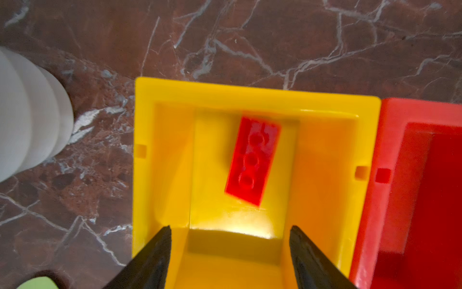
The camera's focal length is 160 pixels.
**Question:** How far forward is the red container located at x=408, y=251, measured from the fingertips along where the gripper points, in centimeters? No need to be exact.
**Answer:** 3 cm or so.

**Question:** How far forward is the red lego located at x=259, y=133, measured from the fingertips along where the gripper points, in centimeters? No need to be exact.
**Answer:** 6 cm or so.

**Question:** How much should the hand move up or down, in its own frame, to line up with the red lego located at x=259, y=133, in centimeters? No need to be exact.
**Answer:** The gripper should go 4 cm up.

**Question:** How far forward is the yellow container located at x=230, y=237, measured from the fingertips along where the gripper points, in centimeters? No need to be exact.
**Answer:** 5 cm or so.

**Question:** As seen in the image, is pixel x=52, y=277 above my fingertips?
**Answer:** No.

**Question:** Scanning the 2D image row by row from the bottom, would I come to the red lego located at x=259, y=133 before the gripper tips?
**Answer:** No.

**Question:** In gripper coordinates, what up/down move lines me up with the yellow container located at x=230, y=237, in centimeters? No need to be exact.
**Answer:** The gripper should go 7 cm down.

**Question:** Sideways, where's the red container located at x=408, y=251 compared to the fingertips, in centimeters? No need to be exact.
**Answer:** That's 18 cm to the right.

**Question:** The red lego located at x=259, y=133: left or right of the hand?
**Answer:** Right, as far as I can tell.

